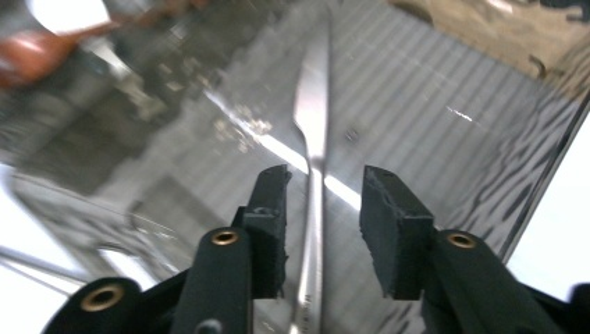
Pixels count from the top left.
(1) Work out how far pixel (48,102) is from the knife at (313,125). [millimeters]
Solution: 186 mm
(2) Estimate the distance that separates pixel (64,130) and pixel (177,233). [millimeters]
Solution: 110 mm
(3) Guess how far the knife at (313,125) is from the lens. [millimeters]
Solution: 192 mm
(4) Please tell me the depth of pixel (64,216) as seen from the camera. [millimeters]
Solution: 180 mm
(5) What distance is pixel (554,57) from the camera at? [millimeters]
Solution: 200 mm
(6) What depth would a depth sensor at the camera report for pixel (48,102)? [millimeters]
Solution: 209 mm
